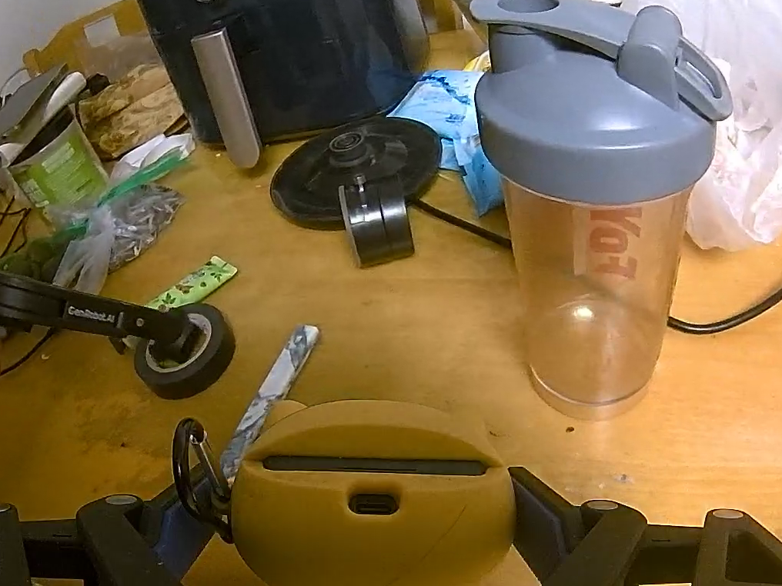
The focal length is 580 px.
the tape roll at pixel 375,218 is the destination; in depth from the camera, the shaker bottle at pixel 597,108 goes farther
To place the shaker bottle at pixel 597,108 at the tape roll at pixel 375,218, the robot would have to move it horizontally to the left in the image.
